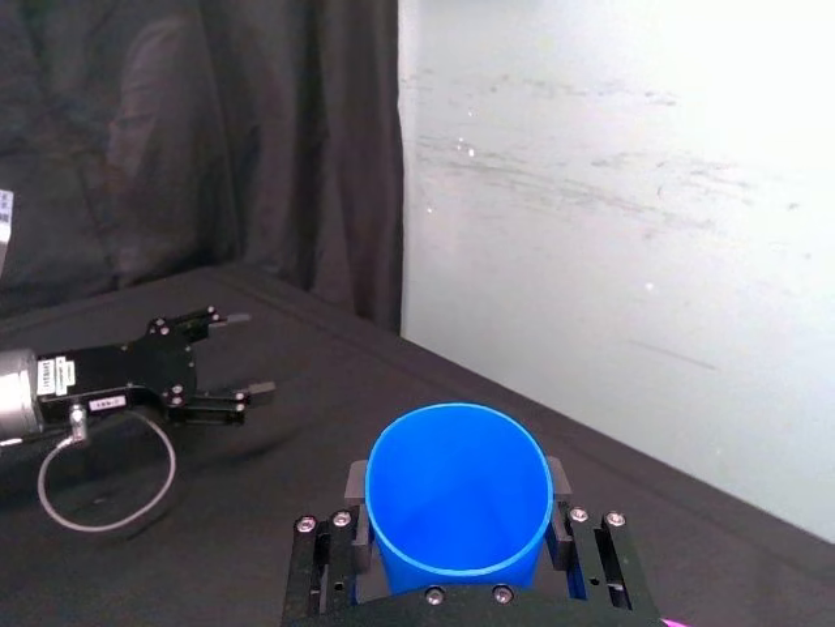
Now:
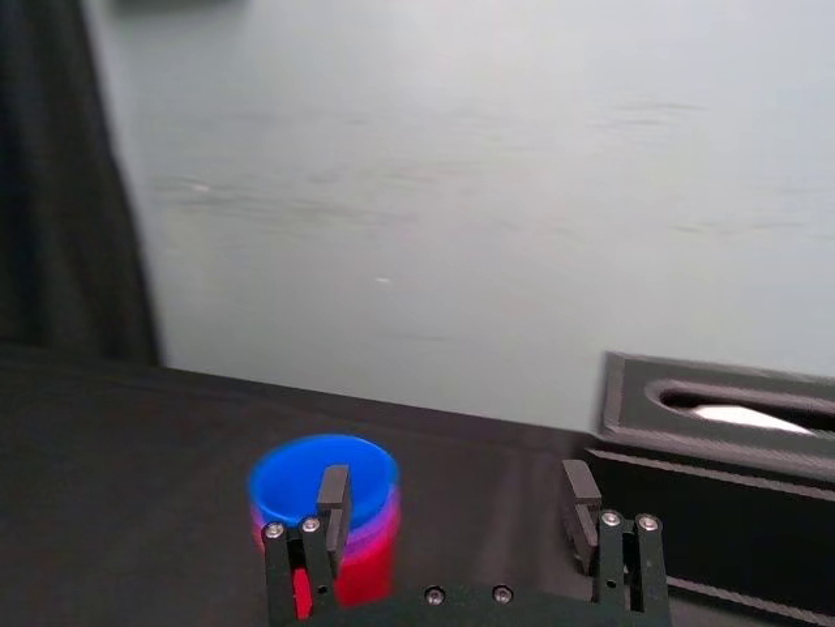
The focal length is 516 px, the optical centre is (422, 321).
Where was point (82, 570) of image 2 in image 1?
[374, 585]
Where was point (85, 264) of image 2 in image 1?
[354, 214]
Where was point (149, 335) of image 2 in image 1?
[396, 285]
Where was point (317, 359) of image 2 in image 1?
[553, 347]
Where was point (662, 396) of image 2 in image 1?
out of view
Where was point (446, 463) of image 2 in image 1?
[739, 577]
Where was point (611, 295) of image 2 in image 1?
out of view
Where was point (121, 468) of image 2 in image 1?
hidden
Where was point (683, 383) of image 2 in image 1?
out of view
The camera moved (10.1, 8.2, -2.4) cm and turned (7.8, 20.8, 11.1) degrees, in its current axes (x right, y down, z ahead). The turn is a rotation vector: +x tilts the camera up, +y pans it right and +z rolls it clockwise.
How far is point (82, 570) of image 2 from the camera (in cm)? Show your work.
Match in image 1: (374, 585)
Lens distortion: small
With the camera's turn undone = (374, 585) rotated by (-7.8, -20.8, -11.1) degrees = (229, 737)
Shift in y = 737 - 570 = 167 px
Pixels from centre = 737 - 321 = 416 px
Depth = (focal length · move down - pixels from centre · move ahead) / shift = (516 · 8.2 - 416 · (-2.4)) / 167 = (4231.2 - (-998.4)) / 167 = 5229.6 / 167 = 31.3 cm
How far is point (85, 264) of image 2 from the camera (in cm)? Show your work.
Match in image 1: (354, 214)
Lens distortion: small
With the camera's turn undone = (354, 214) rotated by (-7.8, -20.8, -11.1) degrees = (133, 313)
Shift in y = 313 - 264 = 49 px
Pixels from centre = 313 - 321 = -8 px
Depth = (focal length · move down - pixels from centre · move ahead) / shift = (516 · 8.2 - (-8) · (-2.4)) / 49 = (4231.2 - 19.2) / 49 = 4212 / 49 = 86.0 cm
